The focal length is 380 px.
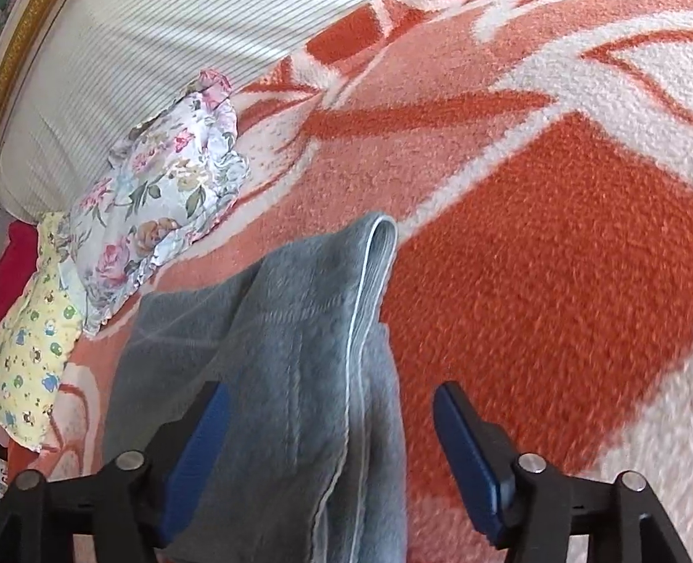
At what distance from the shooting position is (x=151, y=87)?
52.6 centimetres

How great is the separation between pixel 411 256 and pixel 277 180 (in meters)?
0.262

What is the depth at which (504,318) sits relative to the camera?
0.168 metres

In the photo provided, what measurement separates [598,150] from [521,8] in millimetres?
244

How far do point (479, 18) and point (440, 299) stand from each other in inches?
13.86

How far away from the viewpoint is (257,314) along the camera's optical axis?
179 millimetres

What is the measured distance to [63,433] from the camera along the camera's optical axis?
20.13 inches

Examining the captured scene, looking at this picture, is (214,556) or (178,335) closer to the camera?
(214,556)

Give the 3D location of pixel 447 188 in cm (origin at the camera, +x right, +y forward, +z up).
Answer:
(6.9, 24.5, 6.3)

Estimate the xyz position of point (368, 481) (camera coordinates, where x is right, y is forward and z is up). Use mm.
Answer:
(10, 138, -81)

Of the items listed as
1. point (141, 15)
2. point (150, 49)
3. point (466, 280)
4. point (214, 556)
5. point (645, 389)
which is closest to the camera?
point (645, 389)

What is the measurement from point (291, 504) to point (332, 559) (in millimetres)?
33

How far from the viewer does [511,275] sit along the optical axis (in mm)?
177

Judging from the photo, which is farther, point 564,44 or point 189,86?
point 189,86

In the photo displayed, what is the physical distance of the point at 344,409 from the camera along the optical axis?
0.454 ft

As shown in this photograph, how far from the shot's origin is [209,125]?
539 millimetres

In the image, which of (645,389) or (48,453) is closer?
(645,389)

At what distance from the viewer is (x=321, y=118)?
0.422 metres

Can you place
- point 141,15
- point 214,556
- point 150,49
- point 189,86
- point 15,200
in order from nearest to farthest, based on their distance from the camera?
point 214,556 < point 141,15 < point 150,49 < point 189,86 < point 15,200

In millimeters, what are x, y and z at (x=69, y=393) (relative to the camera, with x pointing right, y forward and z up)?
(-516, 547, -210)

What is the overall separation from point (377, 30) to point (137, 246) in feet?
1.643

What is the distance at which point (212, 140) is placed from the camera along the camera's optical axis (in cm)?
53.3

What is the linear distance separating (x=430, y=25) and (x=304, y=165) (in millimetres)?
254
